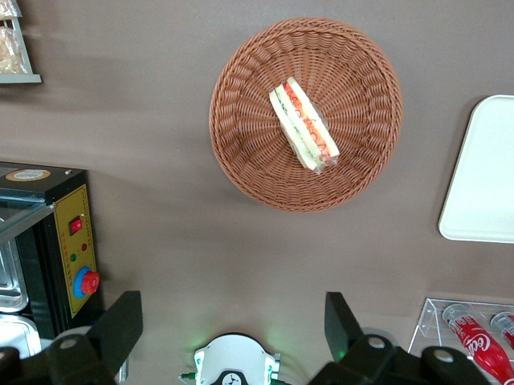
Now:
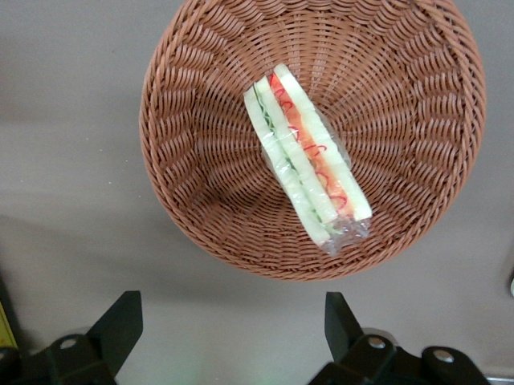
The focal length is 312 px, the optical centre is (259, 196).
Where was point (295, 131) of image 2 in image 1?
[298, 112]
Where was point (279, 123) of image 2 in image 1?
[290, 108]
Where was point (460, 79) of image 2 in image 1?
[387, 87]
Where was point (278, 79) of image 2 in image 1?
[289, 85]
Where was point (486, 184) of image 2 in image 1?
[415, 154]
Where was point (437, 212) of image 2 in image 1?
[381, 166]
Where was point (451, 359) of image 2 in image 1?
on the gripper
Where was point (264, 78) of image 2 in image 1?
[281, 85]
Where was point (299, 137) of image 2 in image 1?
[301, 115]
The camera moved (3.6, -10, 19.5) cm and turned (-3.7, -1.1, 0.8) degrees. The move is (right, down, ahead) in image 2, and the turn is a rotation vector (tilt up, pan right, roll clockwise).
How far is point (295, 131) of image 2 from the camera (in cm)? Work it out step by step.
In image 1: (298, 112)
Lens distortion: small
With the camera's turn undone = (298, 112) rotated by (3.7, 1.1, -0.8) degrees = (304, 89)
Parallax in y = 89 - 131 = -42 px
Pixels from centre = 89 - 196 = -107 px
Depth = (focal length · move down - pixels from centre · move ahead) / parallax = (312 · (-10) - (-107) · 19.5) / (-42) = (-3120 - (-2086.5)) / (-42) = -1033.5 / (-42) = 24.6 cm
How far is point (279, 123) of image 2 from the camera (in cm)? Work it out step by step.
In image 1: (290, 108)
Lens distortion: small
With the camera's turn undone = (290, 108) rotated by (3.7, 1.1, -0.8) degrees = (295, 85)
Parallax in y = 85 - 123 = -38 px
Pixels from centre = 85 - 196 = -111 px
Depth = (focal length · move down - pixels from centre · move ahead) / parallax = (312 · (-10) - (-111) · 19.5) / (-38) = (-3120 - (-2164.5)) / (-38) = -955.5 / (-38) = 25.1 cm
